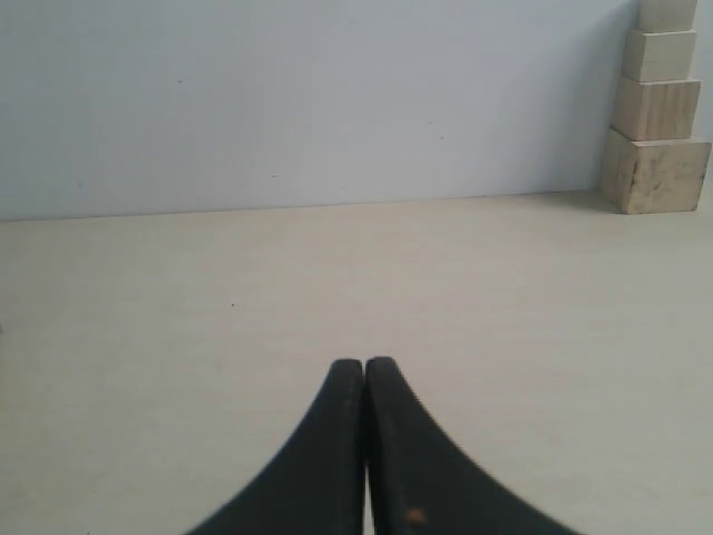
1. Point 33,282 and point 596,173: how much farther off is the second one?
11.5 cm
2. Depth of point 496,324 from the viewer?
46.1 cm
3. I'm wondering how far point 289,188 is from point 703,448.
48.9 cm
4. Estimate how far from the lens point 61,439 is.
37.8 cm
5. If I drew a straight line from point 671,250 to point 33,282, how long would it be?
64.4 cm
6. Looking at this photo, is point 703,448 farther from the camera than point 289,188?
nope
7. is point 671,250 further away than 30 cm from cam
yep
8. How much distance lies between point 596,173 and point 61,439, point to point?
62.2 cm
